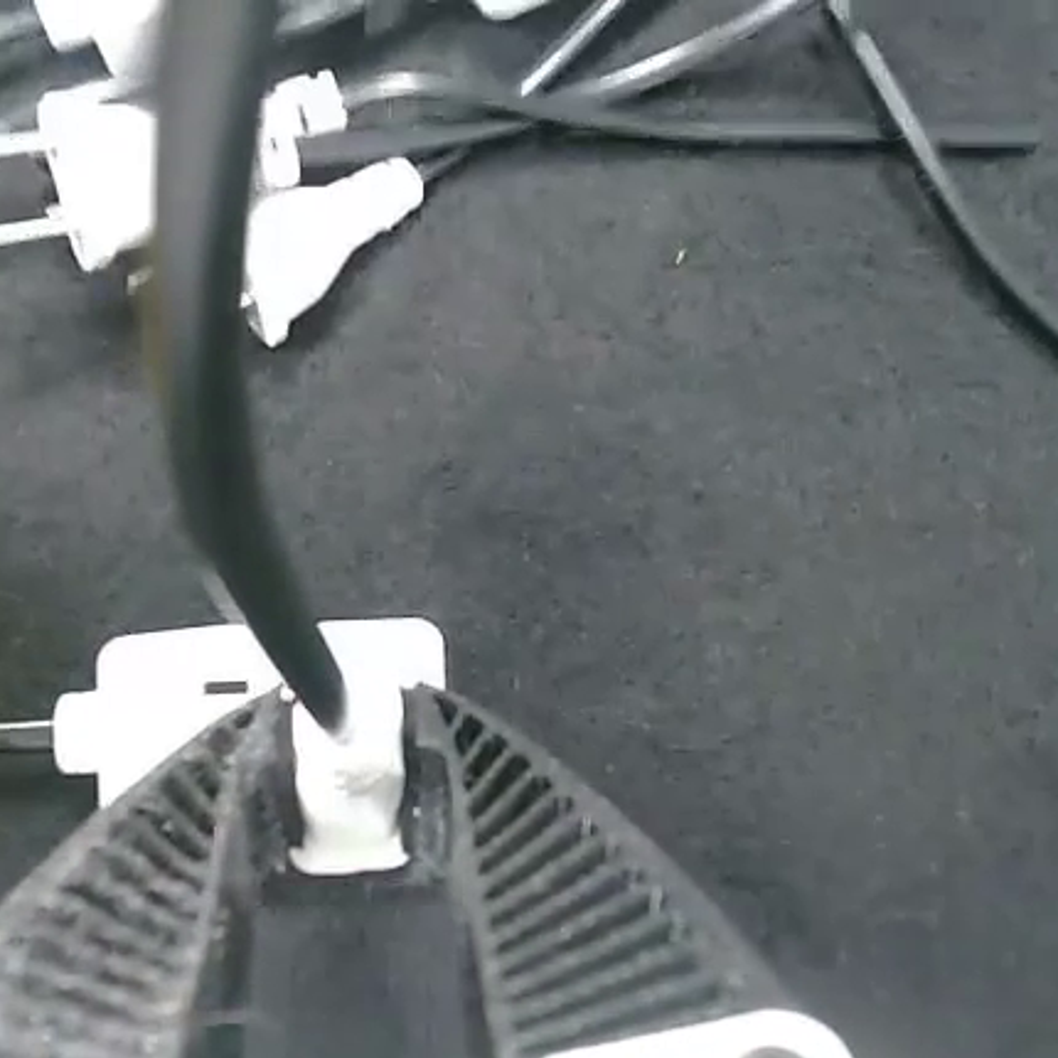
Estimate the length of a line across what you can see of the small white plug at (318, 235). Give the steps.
Physical span ~ 1.6 cm
Edge pixels: (277, 193), (346, 263)
Span in the image = sqrt((346 - 277)**2 + (263 - 193)**2) = 98 px
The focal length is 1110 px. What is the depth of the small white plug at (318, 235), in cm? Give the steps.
Depth = focal length * physical span / span in the image = 1110 * 1.6 / 98 = 18.1 cm
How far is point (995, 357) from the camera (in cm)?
19.1
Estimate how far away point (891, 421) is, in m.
0.188
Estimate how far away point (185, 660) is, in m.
0.156
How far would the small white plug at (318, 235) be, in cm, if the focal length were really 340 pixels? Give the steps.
Depth = focal length * physical span / span in the image = 340 * 1.6 / 98 = 5.6 cm
